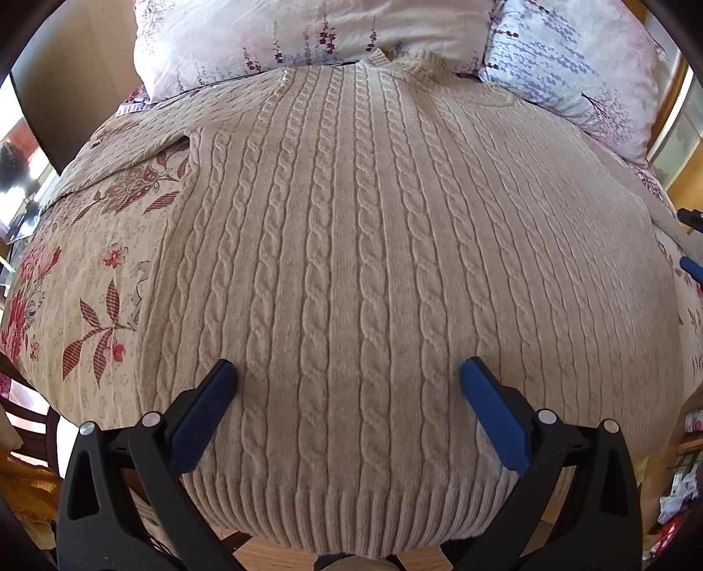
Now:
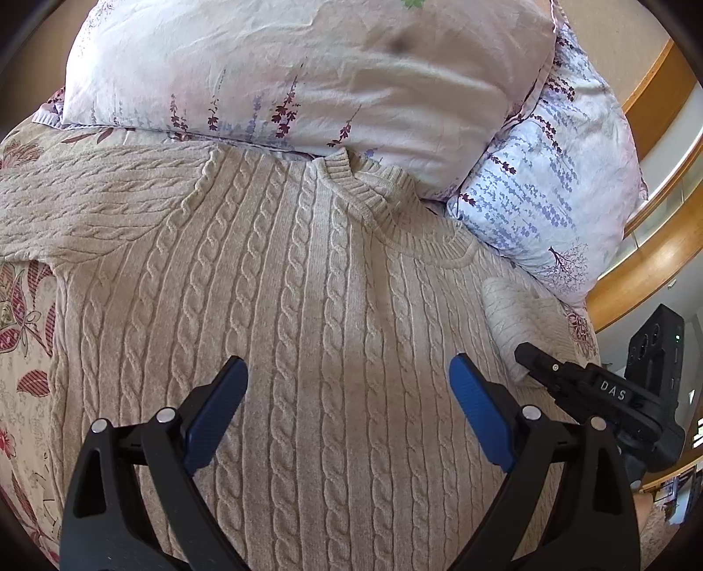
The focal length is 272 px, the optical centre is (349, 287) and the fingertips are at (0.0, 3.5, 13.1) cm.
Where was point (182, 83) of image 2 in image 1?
[247, 38]
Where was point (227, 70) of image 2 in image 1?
[277, 21]
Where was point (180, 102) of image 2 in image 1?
[250, 50]
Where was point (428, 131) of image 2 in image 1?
[430, 20]
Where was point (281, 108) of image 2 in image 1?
[323, 33]
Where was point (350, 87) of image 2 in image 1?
[361, 8]
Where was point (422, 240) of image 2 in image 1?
[460, 92]
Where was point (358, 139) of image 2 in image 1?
[385, 38]
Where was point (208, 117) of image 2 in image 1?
[274, 54]
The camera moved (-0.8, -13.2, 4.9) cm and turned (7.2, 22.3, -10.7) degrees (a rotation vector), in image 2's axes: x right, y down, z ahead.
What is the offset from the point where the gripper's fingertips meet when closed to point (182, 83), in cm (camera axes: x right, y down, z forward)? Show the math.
Same point in image 1: (247, 38)
Lens distortion: too large to triangulate
Depth by eye ≈ 13.6 cm
Right of the camera ≈ -13.2 cm
Down from the camera ≈ -16.1 cm
From the fingertips = (right, down, depth) - fingertips = (-13.2, -16.1, 13.6) - (0.0, 3.5, 13.1) = (-13.2, -19.6, 0.5) cm
Between the fingers? no
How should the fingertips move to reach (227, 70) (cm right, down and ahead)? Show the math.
Same point in image 1: (277, 21)
Lens distortion: too large to triangulate
Depth by eye ≈ 13.9 cm
Right of the camera ≈ -9.2 cm
Down from the camera ≈ -16.3 cm
From the fingertips = (right, down, depth) - fingertips = (-9.2, -16.3, 13.9) - (0.0, 3.5, 13.1) = (-9.2, -19.8, 0.8) cm
Between the fingers? no
